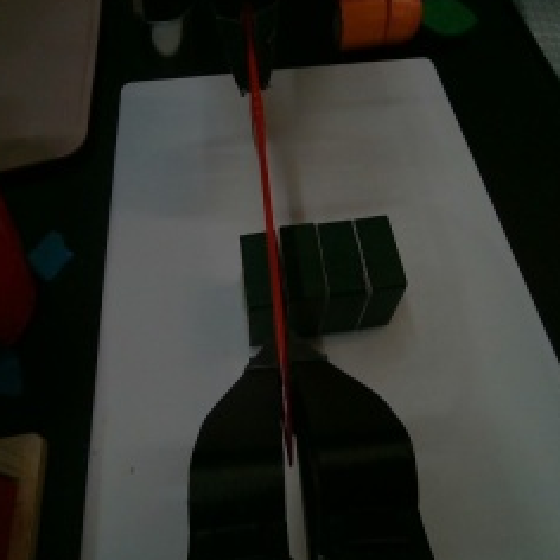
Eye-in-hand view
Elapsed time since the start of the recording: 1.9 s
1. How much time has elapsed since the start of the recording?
1.9 seconds
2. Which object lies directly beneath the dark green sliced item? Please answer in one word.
Board
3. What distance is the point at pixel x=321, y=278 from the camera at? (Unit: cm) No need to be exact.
19 cm
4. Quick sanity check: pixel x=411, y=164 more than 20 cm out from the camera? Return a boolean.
true
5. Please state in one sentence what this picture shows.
The picture shows a gripper holding a thin red blade-like object over a dark green block divided into slices on a white board.
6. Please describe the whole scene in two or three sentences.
In a dimly lit scene, a white board lies on a dark surface with a sliced dark green block near its centre. A black gripper extends from the bottom edge, and a thin red object runs lengthwise above the board. Around the board are a pale tray-like object at the upper left, an orange object and a green leaf-shaped piece at the top, and small blue pieces at the left.
